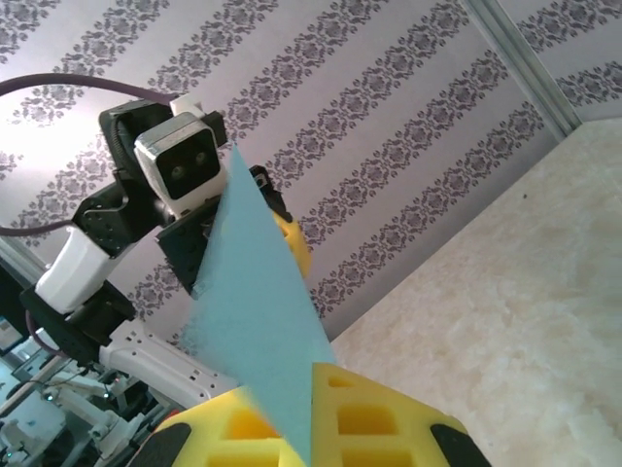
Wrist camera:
Prompt: Need depth of the surface at (587, 205) from the camera. Roughly is fine.
Response: Approximately 57 centimetres

Prompt: Need depth of the surface at (31, 99) from the camera. Roughly is fine.
Response: Approximately 72 centimetres

Prompt: Need depth of the surface at (544, 38) from the camera. Roughly is fine.
Response: Approximately 71 centimetres

Prompt: Need depth of the surface at (393, 360) from the camera. Roughly is fine.
Response: Approximately 61 centimetres

Prompt: Need depth of the surface at (456, 84) from the camera. Roughly is fine.
Response: Approximately 78 centimetres

